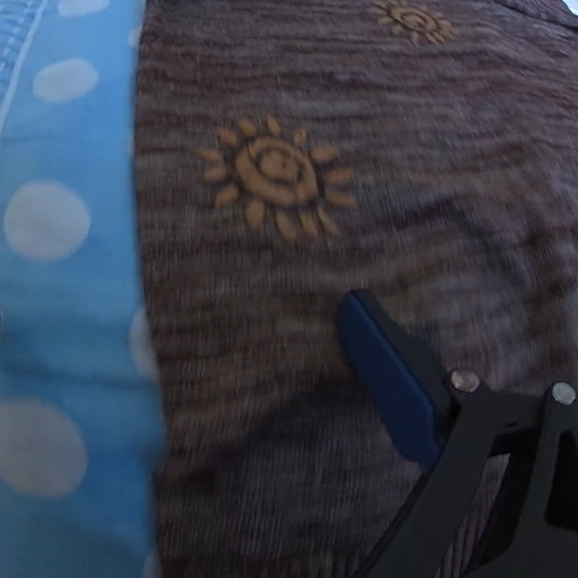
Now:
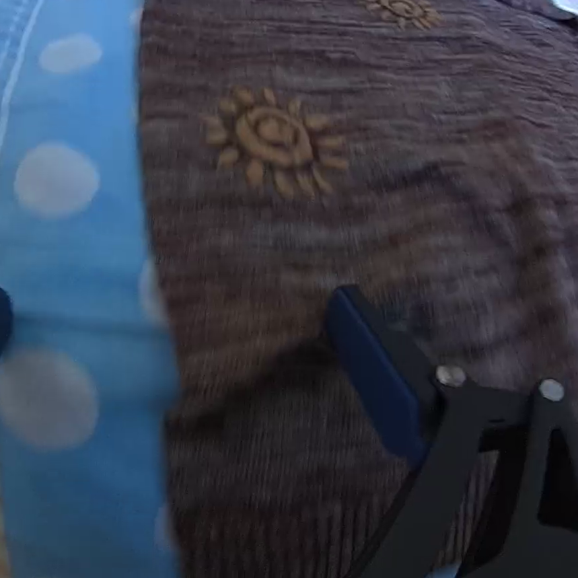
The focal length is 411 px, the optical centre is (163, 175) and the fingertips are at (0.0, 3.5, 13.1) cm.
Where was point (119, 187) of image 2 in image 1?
[111, 228]
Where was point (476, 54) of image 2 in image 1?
[492, 70]
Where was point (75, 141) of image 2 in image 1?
[66, 177]
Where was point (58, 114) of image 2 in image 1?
[50, 147]
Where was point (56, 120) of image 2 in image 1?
[48, 154]
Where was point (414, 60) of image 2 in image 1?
[428, 79]
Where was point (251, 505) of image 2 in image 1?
[239, 557]
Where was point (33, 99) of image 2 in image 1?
[26, 130]
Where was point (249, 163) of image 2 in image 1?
[249, 202]
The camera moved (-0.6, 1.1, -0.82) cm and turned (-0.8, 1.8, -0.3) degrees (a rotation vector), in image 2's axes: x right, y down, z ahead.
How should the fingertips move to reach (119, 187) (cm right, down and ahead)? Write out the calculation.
In image 1: (111, 228)
Lens distortion: small
Corrected for the turn = (111, 228) rotated by (0.8, -1.8, 0.3) degrees = (98, 222)
Disparity in y = 222 - 187 = 35 px
Pixels from centre = 222 - 175 = 47 px
Depth = (focal length * move down - pixels from centre * move ahead) / disparity = (411 * 1.1 - 47 * (-0.82)) / 35 = (452.1 - (-38.54)) / 35 = 490.64 / 35 = 14.0 cm
Right of the camera = (x - centre x) * depth / focal length = (119 - 163) * 14.0 / 411 = -1.5 cm
Down from the camera = (y - centre y) * depth / focal length = (187 - 175) * 14.0 / 411 = 0.4 cm
From the fingertips = (right, down, depth) - fingertips = (-1.5, 0.4, 14.0) - (0.0, 3.5, 13.1) = (-1.5, -3.1, 0.9) cm
Would the fingertips close on that exact spot? no
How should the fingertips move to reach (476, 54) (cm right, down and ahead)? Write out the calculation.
In image 1: (492, 70)
Lens distortion: too large to triangulate
Estimated depth ~ 18.0 cm
Right of the camera ~ 18.2 cm
Down from the camera ~ -7.0 cm
From the fingertips = (right, down, depth) - fingertips = (18.2, -7.0, 18.0) - (0.0, 3.5, 13.1) = (18.2, -10.5, 4.9) cm
Would the fingertips close on that exact spot? no
